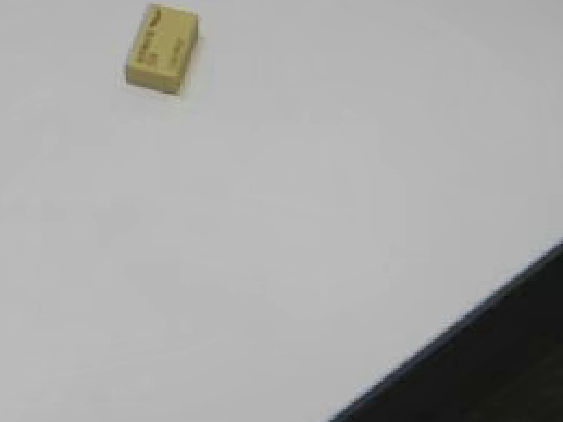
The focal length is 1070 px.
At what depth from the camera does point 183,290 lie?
362 mm

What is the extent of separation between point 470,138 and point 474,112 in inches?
0.48

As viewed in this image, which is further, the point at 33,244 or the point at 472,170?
the point at 472,170

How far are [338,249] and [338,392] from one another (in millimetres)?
54

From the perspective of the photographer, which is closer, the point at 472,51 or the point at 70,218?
the point at 70,218

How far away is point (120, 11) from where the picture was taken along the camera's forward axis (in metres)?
0.423

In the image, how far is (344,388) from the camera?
34.9 centimetres

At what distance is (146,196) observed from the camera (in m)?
0.380

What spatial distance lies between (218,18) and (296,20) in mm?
31

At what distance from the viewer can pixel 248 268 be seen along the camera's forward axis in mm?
369

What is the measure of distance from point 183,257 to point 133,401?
0.183ft

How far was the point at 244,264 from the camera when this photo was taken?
369 mm

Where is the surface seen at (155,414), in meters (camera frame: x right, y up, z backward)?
(-0.040, -0.065, -0.337)

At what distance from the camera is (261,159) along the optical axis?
0.393 m

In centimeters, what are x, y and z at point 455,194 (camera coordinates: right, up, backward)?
(6.2, 0.6, -39.3)

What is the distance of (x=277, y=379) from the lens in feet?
1.141

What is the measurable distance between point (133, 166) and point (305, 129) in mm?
66

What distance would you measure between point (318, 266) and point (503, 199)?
0.074 m

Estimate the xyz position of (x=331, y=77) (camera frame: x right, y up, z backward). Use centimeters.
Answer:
(1.9, 5.1, -41.6)

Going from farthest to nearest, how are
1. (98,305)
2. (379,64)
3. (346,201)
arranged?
(379,64) → (346,201) → (98,305)

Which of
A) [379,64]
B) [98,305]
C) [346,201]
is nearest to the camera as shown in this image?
[98,305]

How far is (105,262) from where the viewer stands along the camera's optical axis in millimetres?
364
